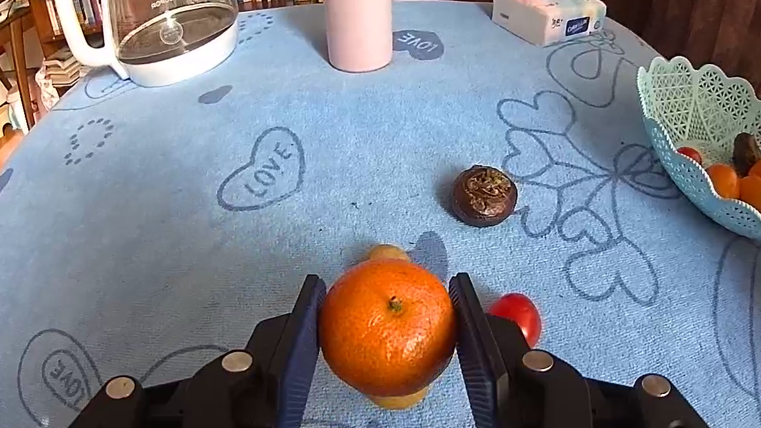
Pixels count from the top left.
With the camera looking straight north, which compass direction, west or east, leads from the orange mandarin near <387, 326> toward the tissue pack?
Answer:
east
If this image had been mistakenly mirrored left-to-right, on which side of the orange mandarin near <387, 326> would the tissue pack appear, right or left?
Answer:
left
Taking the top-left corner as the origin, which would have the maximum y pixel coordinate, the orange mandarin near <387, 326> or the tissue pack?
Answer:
the orange mandarin
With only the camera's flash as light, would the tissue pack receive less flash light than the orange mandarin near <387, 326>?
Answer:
yes
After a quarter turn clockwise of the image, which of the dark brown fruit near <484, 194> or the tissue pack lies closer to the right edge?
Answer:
the tissue pack
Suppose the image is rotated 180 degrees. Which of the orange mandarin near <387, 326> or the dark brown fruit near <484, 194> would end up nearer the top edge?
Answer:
the orange mandarin
